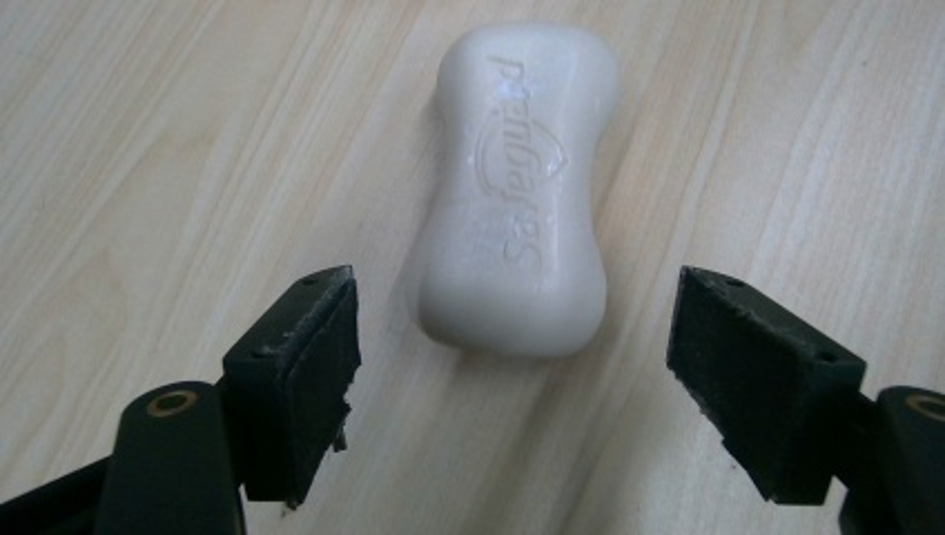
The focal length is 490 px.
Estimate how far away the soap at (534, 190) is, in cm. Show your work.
True size ≈ 3.8 cm
Edge pixels: (440, 185), (589, 193)
Size in pixels = √((589 − 440)² + (193 − 185)²) = 149 px
Depth = focal length × true size / size in pixels = 490 × 3.8 / 149 = 12.5 cm
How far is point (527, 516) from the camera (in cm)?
13.1
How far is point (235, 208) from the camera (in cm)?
16.1
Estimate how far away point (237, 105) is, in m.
0.170
